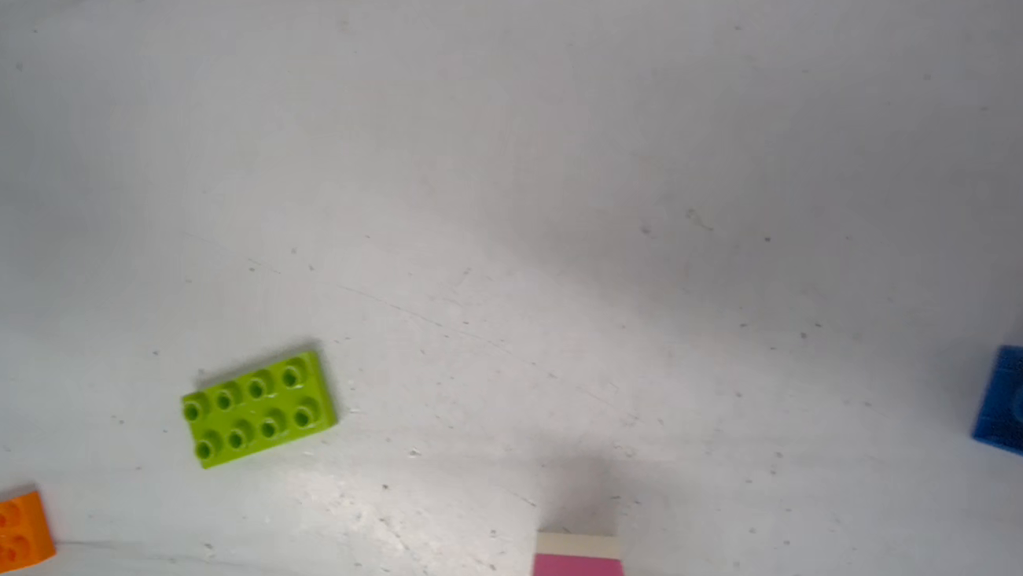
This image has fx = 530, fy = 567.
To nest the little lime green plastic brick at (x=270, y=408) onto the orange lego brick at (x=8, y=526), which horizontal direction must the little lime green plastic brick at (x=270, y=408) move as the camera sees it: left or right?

left

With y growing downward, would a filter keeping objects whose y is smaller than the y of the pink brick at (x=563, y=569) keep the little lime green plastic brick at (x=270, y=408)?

yes

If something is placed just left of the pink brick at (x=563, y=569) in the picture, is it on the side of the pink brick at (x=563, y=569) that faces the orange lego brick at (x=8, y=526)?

yes

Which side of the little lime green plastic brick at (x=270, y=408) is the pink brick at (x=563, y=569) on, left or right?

right

